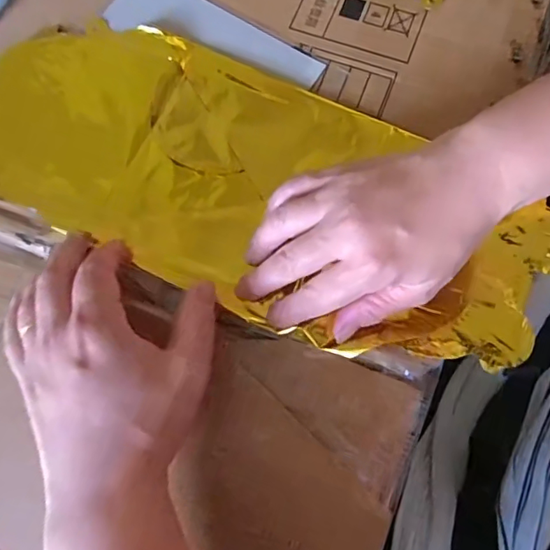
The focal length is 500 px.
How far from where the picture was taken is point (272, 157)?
1.058ft

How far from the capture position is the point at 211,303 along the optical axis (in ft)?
0.928

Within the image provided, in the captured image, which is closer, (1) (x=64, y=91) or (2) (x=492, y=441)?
(1) (x=64, y=91)

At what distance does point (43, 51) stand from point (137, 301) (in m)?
0.200

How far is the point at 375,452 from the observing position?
282 mm

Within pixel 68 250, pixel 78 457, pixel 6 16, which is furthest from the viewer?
pixel 6 16

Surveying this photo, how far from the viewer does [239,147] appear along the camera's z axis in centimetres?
32.6

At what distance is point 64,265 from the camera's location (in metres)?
0.287

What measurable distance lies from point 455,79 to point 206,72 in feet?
0.566

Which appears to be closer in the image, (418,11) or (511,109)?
(511,109)

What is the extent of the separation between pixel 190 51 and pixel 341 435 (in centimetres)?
26.9

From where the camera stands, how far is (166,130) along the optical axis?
335 millimetres

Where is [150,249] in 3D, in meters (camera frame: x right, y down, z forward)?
(-0.076, -0.017, 0.321)

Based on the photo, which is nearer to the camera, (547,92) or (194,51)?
(547,92)

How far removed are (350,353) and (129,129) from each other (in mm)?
206

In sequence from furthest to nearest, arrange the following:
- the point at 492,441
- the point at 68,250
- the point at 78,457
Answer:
1. the point at 492,441
2. the point at 68,250
3. the point at 78,457

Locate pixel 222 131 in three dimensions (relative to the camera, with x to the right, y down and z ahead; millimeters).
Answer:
(-34, -95, 328)

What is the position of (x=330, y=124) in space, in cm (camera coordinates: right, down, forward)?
(3.7, -9.9, 32.2)

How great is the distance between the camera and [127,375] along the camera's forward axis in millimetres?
247

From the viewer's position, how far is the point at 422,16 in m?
0.342

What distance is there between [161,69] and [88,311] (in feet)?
0.601

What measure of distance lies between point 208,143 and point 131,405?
0.559ft

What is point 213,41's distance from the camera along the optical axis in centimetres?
35.0
